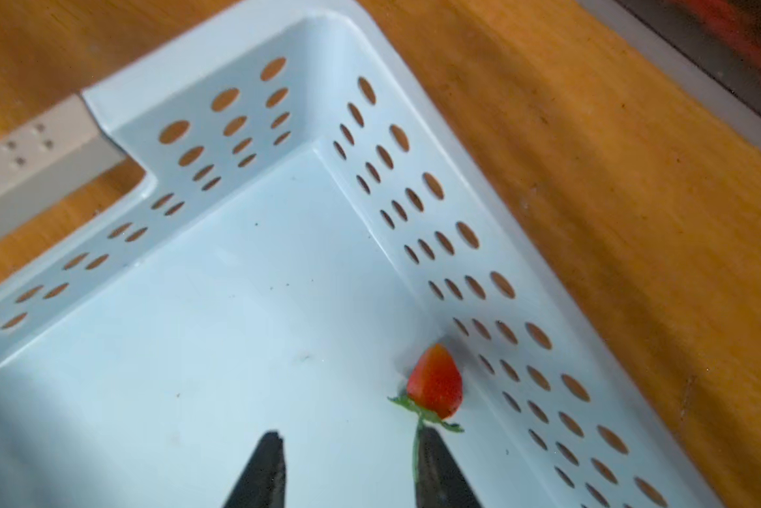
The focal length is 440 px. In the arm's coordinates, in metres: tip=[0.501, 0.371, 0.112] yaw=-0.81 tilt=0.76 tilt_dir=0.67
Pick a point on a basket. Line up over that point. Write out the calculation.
Basket: at (29, 459)
Going straight down, the gripper lands at: (315, 403)
Gap right in the image ~ -0.112 m
Gap up in the image ~ -0.019 m
Image right, in the arm's axes = (cos(yaw), sin(yaw)) = (cos(-0.81), sin(-0.81)) = (0.689, -0.724)
Image up, in the arm's axes = (-sin(yaw), cos(yaw)) = (0.724, 0.689)
Move = gap right * image right + gap up * image up = -0.112 * (0.689, -0.724) + (-0.019) * (0.724, 0.689) = (-0.091, 0.068) m
New position = tip + move = (0.501, 0.371) + (-0.091, 0.068) = (0.410, 0.439) m
Length of the move = sqrt((-0.091)**2 + 0.068**2) = 0.114 m
Lined up before the move (within 0.02 m)? 0.114 >= 0.02, so no
